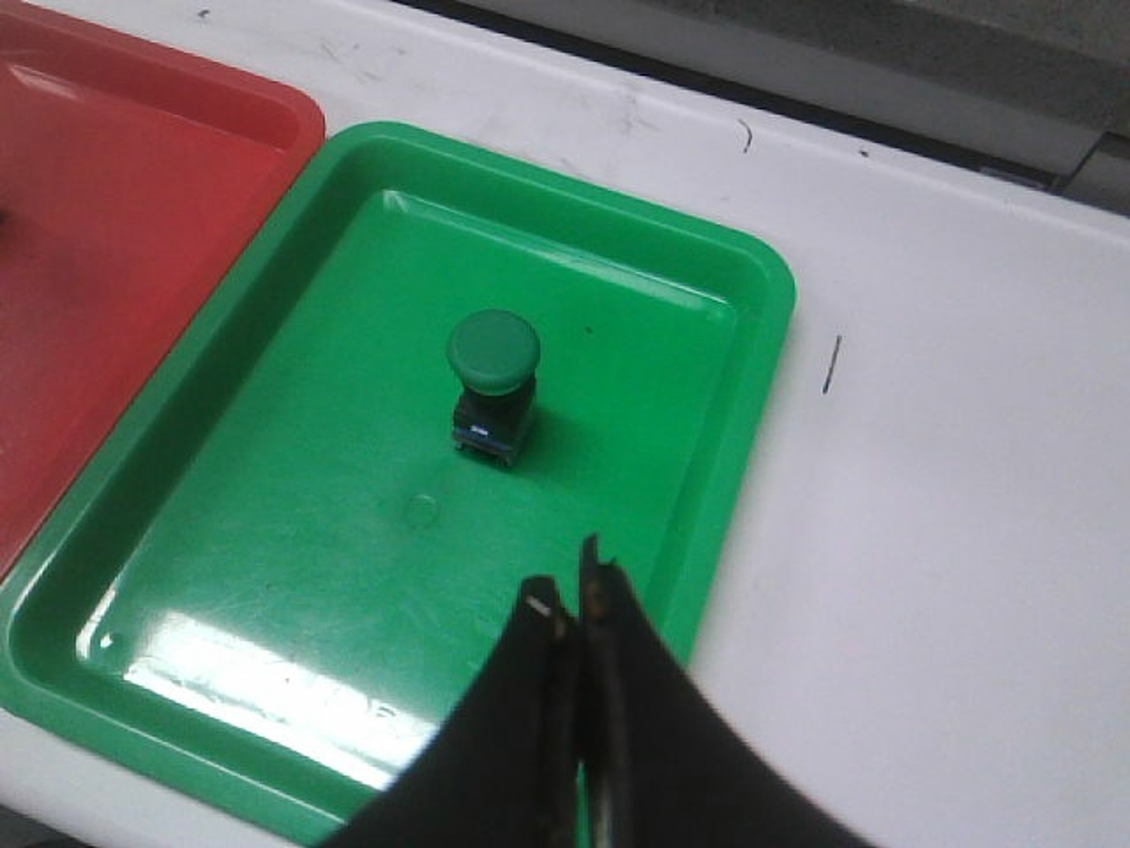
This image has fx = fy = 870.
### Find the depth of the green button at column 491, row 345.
35.0 centimeters

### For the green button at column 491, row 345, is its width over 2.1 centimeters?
Yes

